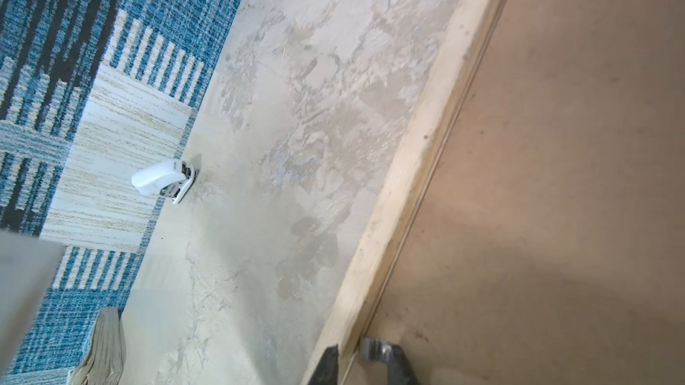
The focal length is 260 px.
- What left-right shift would put the TCP in line with the wood strip near [473, 22] (inches)? Positive means right.
= +1.9
- Does the robot need to move its hand up or down, as its camera sees things, to point at the wood strip near [473, 22]?
= up
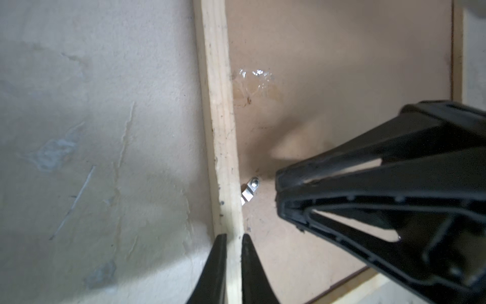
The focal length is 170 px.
- What left-right shift would put the TCP in line with the wood strip near [210, 13] (inches)? Use signs: + is right.
= -0.5
- Does the robot need to move its hand up or down, as its camera sees things, to point at the wood strip near [210, 13]?
= up
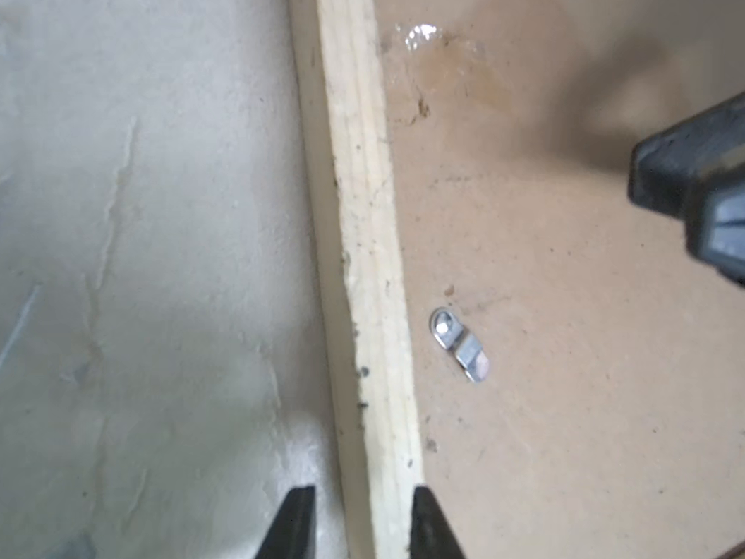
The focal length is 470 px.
- What left-right shift would put the TCP in line with the small metal clip near [454, 339] (inches)? Positive means right.
= +1.1
